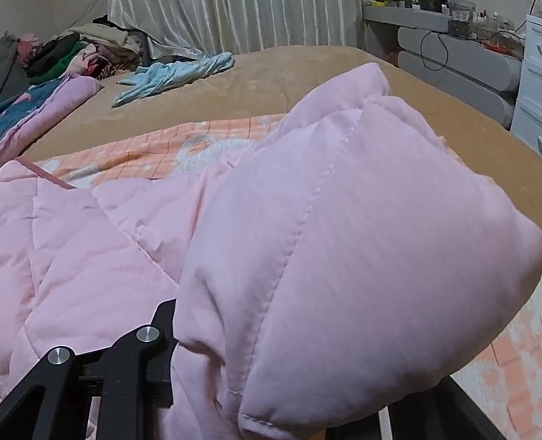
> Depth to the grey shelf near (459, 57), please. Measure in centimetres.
around 119 centimeters
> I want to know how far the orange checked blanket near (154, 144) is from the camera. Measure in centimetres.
around 55 centimeters
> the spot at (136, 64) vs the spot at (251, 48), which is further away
the spot at (251, 48)
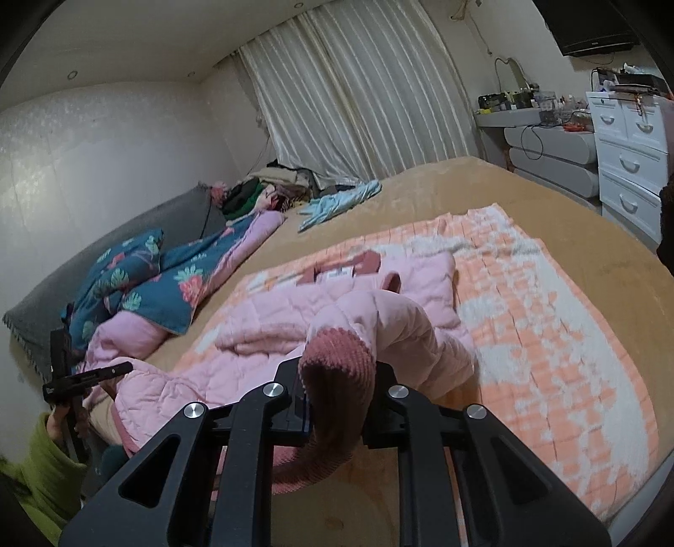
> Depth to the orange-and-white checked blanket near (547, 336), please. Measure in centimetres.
around 27 centimeters
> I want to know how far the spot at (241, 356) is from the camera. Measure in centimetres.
around 51 centimeters
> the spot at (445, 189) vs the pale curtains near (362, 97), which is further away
the pale curtains near (362, 97)
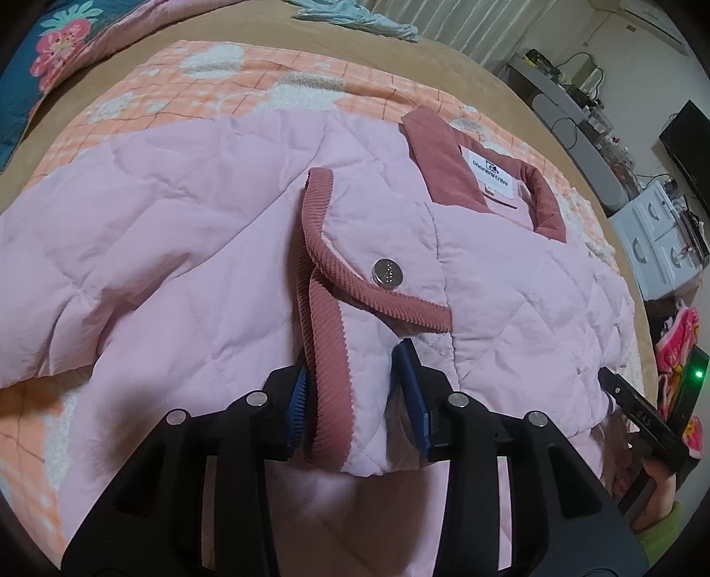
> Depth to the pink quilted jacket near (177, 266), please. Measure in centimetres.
around 10 centimeters
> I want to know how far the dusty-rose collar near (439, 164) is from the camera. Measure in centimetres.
around 21 centimeters
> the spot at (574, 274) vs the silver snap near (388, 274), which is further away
the spot at (574, 274)
